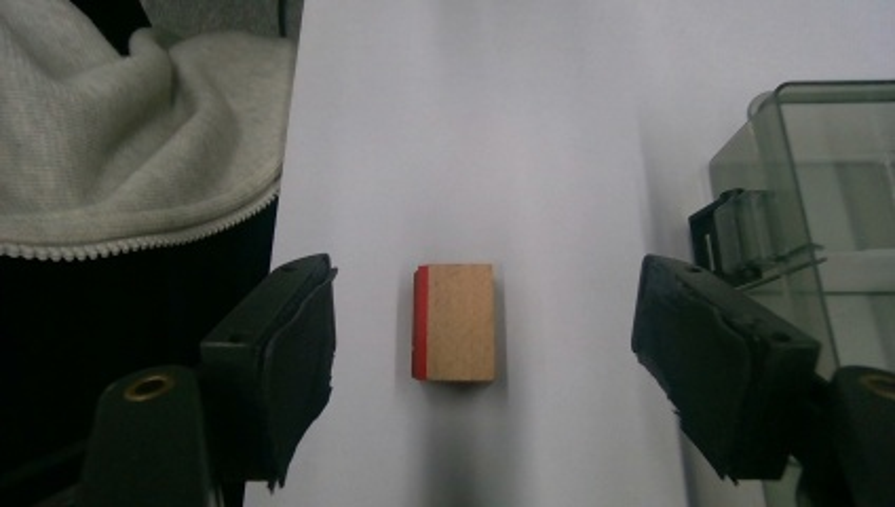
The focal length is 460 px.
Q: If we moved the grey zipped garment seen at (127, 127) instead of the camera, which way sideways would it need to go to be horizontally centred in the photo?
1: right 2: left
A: 1
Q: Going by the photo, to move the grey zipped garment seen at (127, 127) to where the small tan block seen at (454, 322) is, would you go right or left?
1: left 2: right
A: 2
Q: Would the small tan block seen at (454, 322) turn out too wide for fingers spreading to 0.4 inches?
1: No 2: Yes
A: 2
